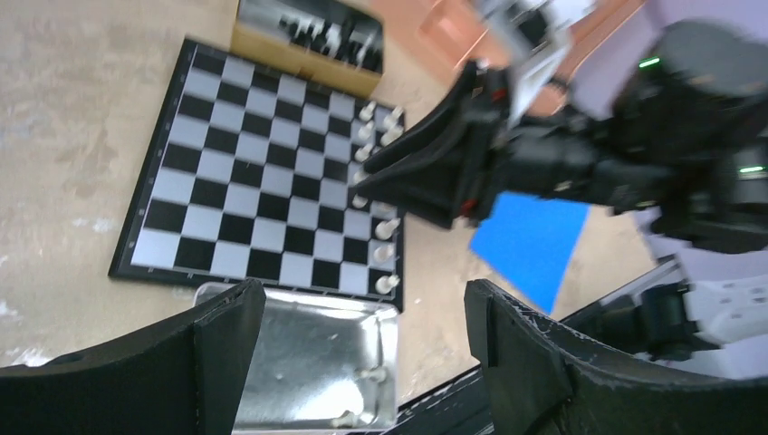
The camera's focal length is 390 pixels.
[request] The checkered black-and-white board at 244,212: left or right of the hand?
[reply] Left.
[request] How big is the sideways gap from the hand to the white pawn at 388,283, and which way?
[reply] Right: 0.6 cm.
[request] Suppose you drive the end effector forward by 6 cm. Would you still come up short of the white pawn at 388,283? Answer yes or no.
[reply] Yes.
